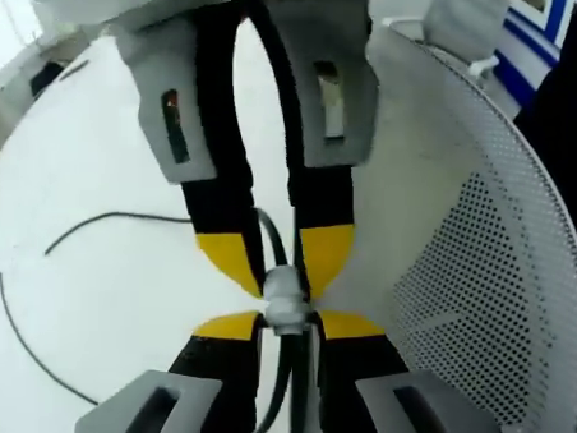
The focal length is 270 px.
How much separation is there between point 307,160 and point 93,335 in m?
0.382

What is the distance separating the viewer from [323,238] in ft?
0.312

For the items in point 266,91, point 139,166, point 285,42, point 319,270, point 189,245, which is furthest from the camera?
point 266,91

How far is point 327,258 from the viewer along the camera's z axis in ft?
0.327

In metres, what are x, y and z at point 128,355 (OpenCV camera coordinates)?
(-0.198, 0.180, 0.264)

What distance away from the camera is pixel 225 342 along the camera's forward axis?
0.271 ft

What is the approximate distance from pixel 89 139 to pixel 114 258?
352 mm

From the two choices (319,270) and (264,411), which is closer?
(319,270)

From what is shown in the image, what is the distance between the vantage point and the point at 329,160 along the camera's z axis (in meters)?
0.078

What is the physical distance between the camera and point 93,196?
40.0cm

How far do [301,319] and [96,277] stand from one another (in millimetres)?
360

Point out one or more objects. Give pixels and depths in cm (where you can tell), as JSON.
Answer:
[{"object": "thin black cable", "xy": [278, 399]}, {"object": "gland", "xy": [285, 300], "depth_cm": 11.2}]

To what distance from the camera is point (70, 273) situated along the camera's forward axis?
0.322 m

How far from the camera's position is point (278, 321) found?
109mm

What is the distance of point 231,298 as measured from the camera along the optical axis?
0.983ft

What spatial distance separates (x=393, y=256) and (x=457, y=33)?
1.362 m

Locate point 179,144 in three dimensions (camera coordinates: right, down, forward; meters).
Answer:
(-0.037, -0.023, 0.083)

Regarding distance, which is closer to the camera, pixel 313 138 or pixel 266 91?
pixel 313 138
